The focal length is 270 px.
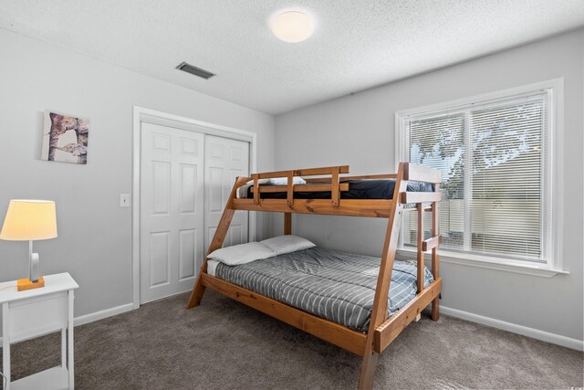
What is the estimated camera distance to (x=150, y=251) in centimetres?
293

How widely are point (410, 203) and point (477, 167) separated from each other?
113cm

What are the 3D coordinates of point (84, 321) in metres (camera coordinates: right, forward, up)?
(-1.82, 2.41, -1.11)

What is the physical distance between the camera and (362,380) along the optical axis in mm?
1513

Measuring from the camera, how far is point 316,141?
3662 mm

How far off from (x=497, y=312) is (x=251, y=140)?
130 inches

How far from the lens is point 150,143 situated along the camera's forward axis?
9.47 feet

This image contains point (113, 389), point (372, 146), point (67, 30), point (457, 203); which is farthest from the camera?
point (372, 146)

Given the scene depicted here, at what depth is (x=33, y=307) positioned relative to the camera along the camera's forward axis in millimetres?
1464

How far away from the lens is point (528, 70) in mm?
2205

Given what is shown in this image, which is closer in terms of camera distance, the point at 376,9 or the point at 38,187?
the point at 376,9

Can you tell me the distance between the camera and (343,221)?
3.33m

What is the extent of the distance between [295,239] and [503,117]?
236 centimetres

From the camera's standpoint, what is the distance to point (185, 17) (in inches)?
74.7

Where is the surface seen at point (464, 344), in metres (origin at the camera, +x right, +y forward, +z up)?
(1.31, 2.08, -1.14)

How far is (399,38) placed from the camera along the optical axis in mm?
2107

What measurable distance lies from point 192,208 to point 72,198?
1.17m

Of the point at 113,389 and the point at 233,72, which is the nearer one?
the point at 113,389

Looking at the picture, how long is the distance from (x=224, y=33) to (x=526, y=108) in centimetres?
250

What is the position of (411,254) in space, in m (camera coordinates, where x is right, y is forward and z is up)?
(1.23, 2.81, -0.61)

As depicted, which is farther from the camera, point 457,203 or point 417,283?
point 457,203

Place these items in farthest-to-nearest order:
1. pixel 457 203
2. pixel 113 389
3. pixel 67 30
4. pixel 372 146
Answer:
pixel 372 146 → pixel 457 203 → pixel 67 30 → pixel 113 389

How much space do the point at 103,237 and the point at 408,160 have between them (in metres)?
3.09
